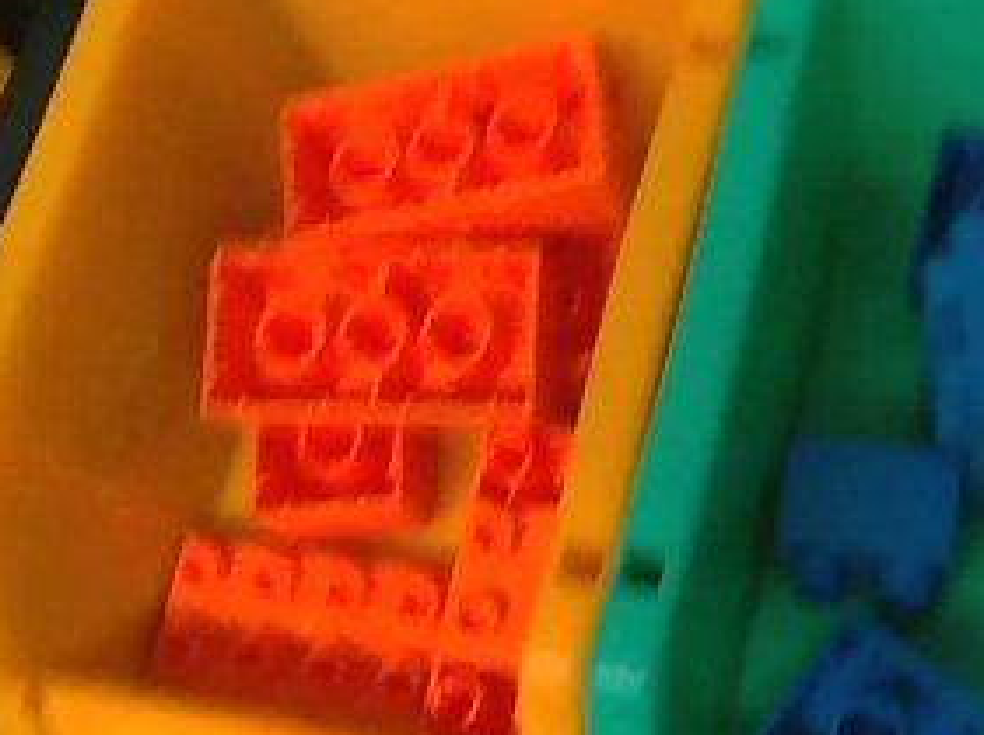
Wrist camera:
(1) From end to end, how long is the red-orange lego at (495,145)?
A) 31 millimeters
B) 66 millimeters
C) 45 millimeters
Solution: B) 66 millimeters
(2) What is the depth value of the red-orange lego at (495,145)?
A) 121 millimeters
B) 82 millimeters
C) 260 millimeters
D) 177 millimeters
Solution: C) 260 millimeters
